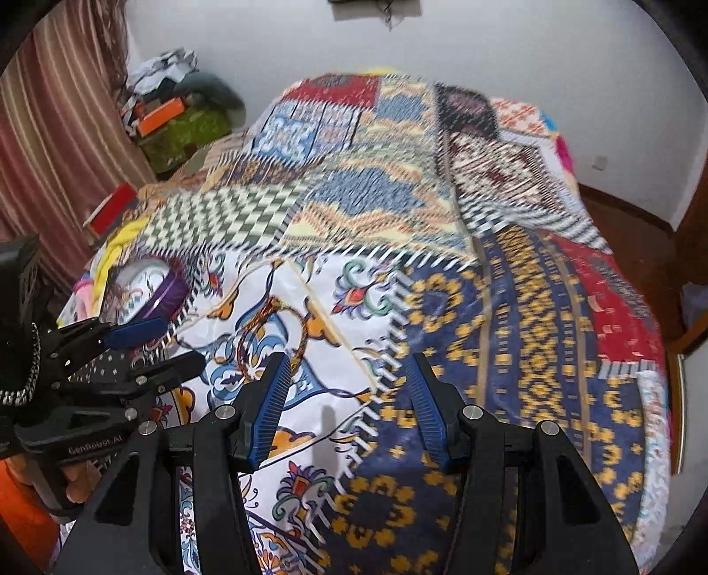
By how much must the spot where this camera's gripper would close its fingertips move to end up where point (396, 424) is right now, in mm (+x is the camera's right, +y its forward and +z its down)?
(28, 9, 37)

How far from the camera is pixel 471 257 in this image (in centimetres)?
20.1

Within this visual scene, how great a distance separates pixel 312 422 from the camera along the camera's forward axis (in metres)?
0.17

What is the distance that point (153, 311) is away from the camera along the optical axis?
0.22 metres

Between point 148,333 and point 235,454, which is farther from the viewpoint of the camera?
point 148,333

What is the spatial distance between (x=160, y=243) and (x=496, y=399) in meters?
0.39

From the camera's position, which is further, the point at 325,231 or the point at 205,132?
the point at 205,132

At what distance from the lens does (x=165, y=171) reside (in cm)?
136.7

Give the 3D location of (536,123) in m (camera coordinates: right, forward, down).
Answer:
(0.452, 0.429, -0.399)

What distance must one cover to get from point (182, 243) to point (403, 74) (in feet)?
4.36

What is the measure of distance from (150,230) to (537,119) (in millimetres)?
813

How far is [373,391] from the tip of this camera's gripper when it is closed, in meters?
0.05

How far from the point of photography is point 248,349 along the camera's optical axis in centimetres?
20.3

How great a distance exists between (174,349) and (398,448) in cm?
20.0

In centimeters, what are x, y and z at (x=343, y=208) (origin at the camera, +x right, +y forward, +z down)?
(-0.2, 26.6, -8.5)

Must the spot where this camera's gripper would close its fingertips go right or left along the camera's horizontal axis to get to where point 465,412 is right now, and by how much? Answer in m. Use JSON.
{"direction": "right", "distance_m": 0.036}

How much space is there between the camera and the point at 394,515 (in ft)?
0.30

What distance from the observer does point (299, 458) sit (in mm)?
151

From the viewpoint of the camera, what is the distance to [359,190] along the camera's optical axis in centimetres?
29.4

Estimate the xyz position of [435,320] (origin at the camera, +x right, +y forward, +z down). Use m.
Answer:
(0.061, 0.178, 0.018)

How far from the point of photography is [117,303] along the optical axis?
225mm

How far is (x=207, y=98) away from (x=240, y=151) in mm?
1183

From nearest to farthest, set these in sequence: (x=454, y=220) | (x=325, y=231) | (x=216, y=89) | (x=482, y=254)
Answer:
(x=482, y=254) < (x=325, y=231) < (x=454, y=220) < (x=216, y=89)

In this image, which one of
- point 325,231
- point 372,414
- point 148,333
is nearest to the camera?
point 372,414

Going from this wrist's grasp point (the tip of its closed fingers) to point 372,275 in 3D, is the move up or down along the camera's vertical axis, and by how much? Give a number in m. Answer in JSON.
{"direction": "up", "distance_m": 0.049}

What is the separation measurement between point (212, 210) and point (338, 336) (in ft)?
0.81

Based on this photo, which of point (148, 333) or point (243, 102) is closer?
point (148, 333)
